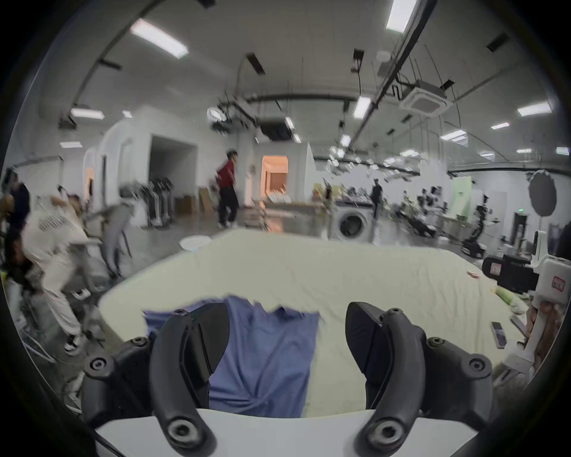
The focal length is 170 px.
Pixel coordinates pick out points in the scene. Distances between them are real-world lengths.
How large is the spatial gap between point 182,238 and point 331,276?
298.0cm

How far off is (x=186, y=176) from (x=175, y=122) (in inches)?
77.23

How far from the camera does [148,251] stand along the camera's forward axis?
2.048m

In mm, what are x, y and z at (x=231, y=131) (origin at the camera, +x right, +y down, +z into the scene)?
(-2336, -4133, 6191)

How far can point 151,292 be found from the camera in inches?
17.01

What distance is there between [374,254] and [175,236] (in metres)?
3.274

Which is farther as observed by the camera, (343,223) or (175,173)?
(175,173)

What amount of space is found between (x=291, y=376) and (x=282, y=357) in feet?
0.161

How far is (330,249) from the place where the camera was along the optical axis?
1045mm

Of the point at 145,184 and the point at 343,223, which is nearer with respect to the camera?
the point at 343,223

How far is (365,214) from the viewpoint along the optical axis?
225.1 cm

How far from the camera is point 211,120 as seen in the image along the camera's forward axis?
542.4 cm

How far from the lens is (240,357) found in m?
0.286

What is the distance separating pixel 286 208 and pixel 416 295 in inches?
79.69

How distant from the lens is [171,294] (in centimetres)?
45.5

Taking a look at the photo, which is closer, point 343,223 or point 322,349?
point 322,349

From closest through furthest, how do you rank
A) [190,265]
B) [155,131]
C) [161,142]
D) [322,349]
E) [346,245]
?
1. [322,349]
2. [190,265]
3. [346,245]
4. [155,131]
5. [161,142]

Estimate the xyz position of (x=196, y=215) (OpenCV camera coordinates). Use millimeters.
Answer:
(-2791, -408, 4797)

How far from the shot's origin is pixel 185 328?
0.059m

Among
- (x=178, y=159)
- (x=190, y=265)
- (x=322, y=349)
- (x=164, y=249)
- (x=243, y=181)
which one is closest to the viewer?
(x=322, y=349)

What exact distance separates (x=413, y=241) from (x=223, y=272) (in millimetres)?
4530

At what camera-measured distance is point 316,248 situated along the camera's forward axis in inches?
41.41

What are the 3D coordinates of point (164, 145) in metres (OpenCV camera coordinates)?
(-3.893, -2.655, 4.048)
